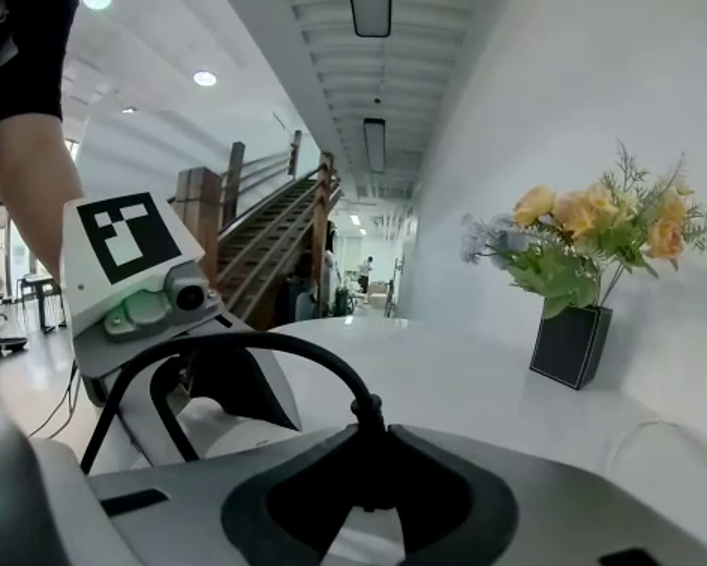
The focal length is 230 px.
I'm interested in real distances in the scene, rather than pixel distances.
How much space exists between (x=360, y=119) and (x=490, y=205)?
257.1 centimetres

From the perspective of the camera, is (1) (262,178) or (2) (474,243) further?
(1) (262,178)

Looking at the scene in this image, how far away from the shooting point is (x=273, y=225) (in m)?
1.947

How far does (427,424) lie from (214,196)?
1291 millimetres

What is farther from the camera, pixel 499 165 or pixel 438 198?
pixel 438 198

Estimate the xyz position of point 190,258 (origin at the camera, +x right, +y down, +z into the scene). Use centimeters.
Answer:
(-11.2, -1.9, 14.0)

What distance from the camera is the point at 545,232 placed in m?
0.205

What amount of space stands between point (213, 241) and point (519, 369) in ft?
4.334

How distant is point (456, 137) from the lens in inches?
55.68

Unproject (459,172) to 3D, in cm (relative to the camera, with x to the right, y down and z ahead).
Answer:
(65.9, -72.4, 131.2)

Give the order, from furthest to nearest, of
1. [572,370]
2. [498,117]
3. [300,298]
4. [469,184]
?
[300,298], [469,184], [498,117], [572,370]

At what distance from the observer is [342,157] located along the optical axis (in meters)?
3.735

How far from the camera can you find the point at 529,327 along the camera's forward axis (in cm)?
46.8

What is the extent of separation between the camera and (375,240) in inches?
173.83

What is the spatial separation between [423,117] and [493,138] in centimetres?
205.9

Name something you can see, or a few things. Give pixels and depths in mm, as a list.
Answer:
- black plug (366,443): 94 mm

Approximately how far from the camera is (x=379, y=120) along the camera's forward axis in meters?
2.115

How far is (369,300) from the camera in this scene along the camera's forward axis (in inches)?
171.04
